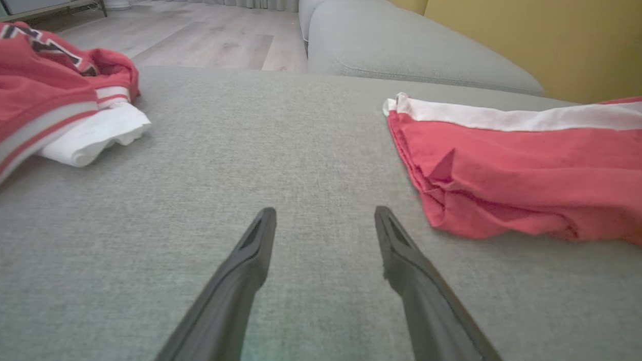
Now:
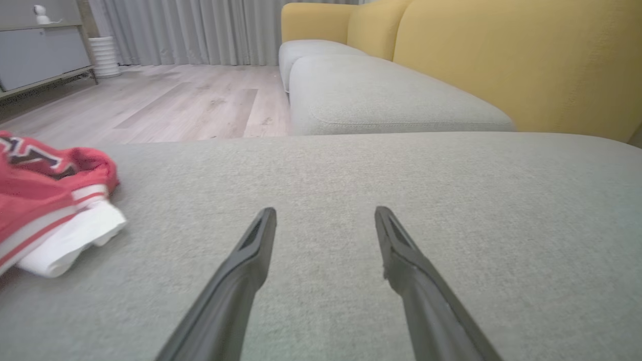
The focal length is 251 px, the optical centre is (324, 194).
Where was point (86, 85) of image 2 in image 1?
[95, 17]
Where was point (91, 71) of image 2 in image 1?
[100, 2]
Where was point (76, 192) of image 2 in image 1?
[99, 90]
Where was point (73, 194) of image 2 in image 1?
[97, 91]
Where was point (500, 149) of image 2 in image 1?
[535, 107]
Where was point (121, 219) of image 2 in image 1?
[146, 120]
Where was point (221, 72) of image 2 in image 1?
[236, 14]
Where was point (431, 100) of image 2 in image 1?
[463, 57]
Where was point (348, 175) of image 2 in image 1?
[378, 110]
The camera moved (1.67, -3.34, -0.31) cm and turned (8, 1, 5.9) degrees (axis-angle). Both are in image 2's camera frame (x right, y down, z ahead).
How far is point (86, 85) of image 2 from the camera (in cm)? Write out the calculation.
In image 1: (95, 17)
Lens distortion: too large to triangulate
Depth ≈ 215.9 cm
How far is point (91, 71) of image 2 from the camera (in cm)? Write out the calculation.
In image 1: (100, 2)
Lens distortion: too large to triangulate
Depth ≈ 213.8 cm
